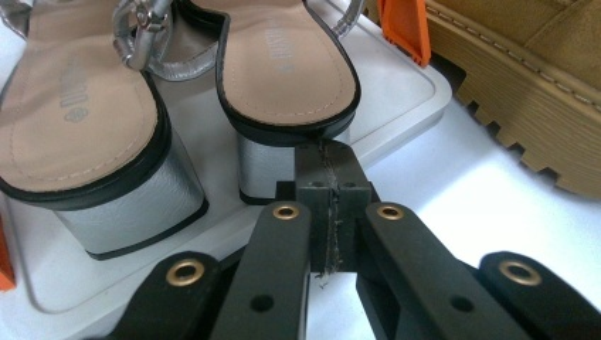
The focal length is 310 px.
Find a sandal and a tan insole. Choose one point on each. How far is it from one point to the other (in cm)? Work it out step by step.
Sandal: pixel (97, 166), depth ≈ 9.1 cm
Tan insole: pixel (78, 114), depth ≈ 10.3 cm
Difference in the image plane ≈ 2.2 cm
Depth difference = 10.3 - 9.1 = 1.2 cm
Distance = √(difference in the image plane² + depth difference²) = √(2.2² + 1.2²) = 2.5 cm
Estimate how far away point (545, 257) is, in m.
0.14
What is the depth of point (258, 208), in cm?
13.8
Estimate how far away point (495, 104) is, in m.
0.17
